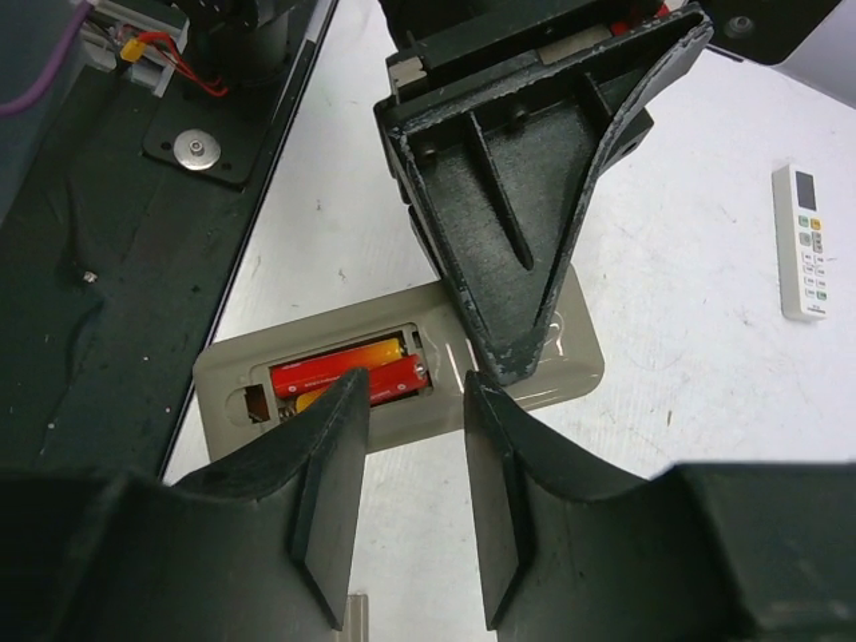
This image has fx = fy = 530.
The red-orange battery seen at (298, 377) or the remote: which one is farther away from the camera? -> the remote
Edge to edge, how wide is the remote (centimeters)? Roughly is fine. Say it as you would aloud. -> four centimetres
